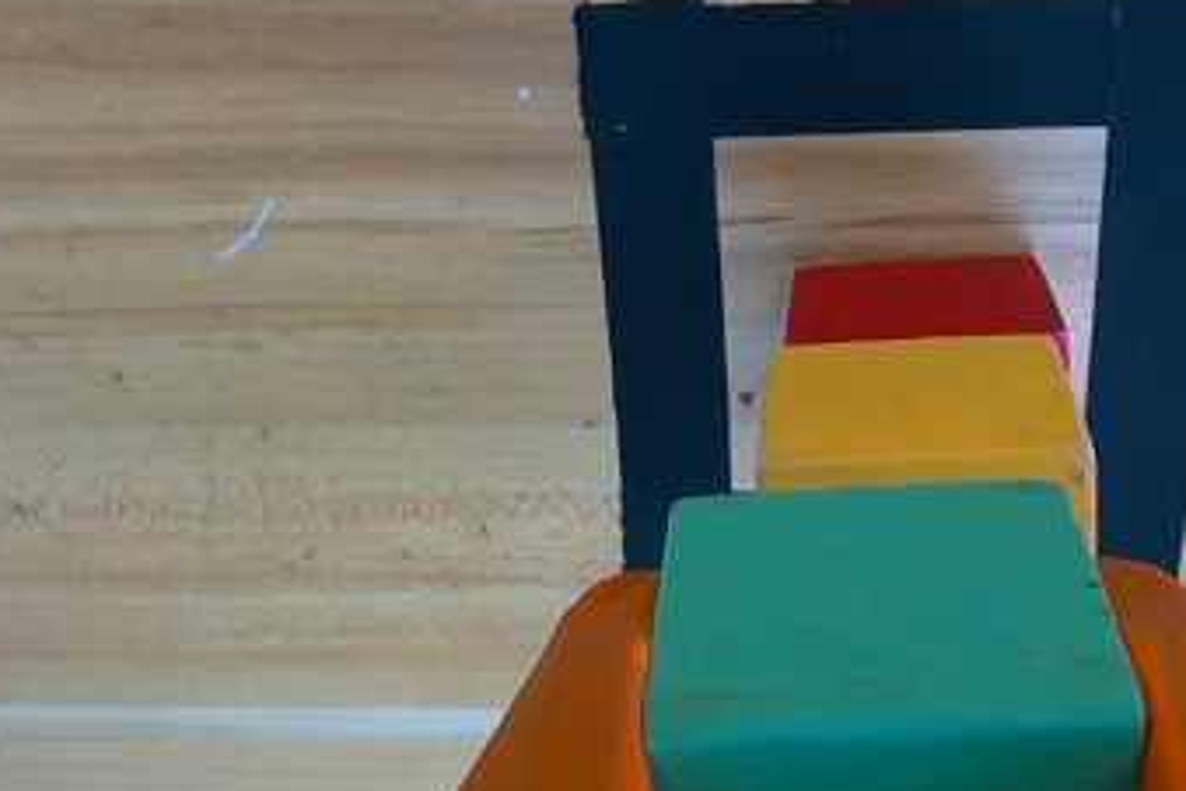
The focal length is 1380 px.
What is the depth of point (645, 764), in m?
0.113
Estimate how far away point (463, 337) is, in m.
0.237
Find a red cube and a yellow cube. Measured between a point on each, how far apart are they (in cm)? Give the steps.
Red cube: at (914, 295), depth ≈ 21.3 cm
Yellow cube: at (883, 411), depth ≈ 16.3 cm
Difference in the image plane ≈ 2.4 cm
Depth difference = 21.3 - 16.3 = 5.0 cm
Straight-line distance = √(difference in the image plane² + depth difference²) = √(2.4² + 5.0²) = 5.5 cm
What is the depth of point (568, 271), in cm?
23.1
